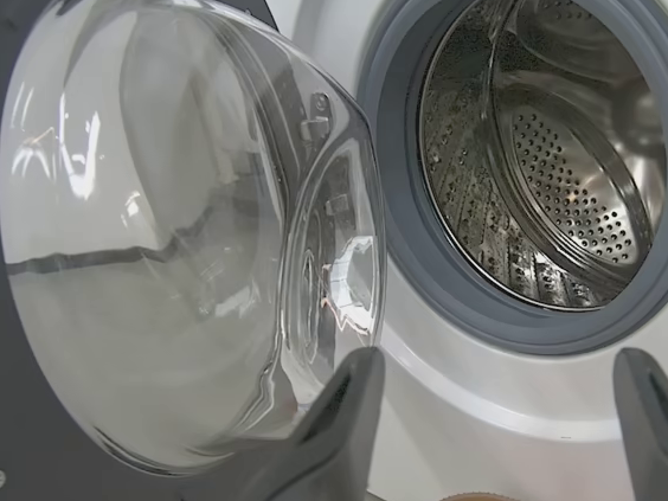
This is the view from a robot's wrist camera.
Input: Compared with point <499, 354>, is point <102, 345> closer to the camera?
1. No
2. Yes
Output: 2
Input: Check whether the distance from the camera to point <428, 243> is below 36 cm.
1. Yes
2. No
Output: 2
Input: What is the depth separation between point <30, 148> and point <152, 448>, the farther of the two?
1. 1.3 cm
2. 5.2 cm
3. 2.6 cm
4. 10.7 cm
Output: 2
